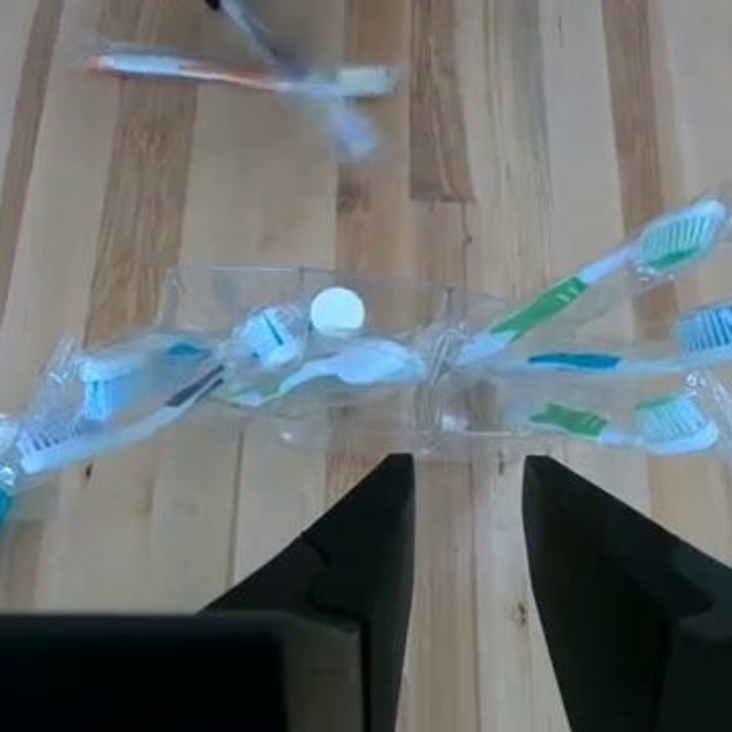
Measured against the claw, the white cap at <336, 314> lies left.
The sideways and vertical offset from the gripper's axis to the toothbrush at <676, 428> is 6.3cm to the right and 2.4cm down.
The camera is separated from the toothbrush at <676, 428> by 18.2cm.
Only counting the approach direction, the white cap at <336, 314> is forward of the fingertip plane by 16.5cm.
